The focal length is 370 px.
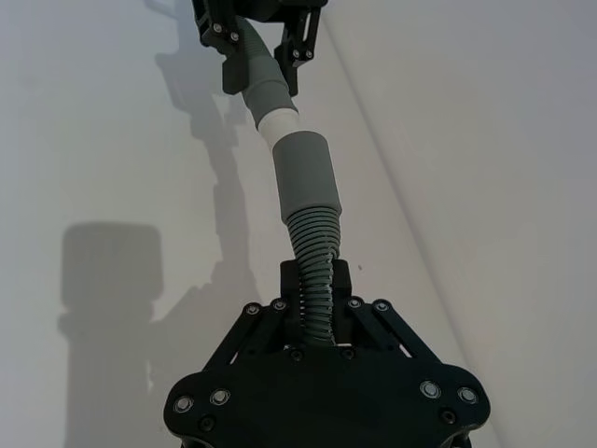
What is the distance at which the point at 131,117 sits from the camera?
0.310 metres

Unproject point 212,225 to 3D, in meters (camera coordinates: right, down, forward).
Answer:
(-0.075, 0.001, 0.312)

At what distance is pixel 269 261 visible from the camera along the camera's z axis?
0.329 metres

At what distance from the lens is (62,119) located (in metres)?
0.275

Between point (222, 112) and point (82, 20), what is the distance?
0.142 meters

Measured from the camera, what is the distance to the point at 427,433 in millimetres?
93

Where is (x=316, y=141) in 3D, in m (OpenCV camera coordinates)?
(0.008, -0.041, 0.183)

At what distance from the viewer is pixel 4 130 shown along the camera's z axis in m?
0.247

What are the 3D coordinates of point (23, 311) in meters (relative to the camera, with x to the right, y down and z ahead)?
(-0.162, 0.051, 0.212)

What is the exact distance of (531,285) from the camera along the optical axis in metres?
0.460

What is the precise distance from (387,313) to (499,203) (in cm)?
41.2

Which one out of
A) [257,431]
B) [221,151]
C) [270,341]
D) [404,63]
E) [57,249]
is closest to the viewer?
[257,431]

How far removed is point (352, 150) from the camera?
0.491 meters

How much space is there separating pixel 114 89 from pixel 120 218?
12.3 cm

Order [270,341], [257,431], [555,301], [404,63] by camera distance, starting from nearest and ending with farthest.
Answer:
[257,431]
[270,341]
[555,301]
[404,63]

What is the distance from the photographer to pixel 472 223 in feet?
1.681

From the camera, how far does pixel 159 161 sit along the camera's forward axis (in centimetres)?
30.8

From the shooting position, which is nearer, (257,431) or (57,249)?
(257,431)

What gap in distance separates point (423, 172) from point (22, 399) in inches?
20.89

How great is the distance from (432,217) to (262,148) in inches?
11.79

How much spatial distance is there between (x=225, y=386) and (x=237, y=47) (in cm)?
18.4

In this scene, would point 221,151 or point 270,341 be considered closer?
point 270,341

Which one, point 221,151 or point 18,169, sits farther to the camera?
point 221,151
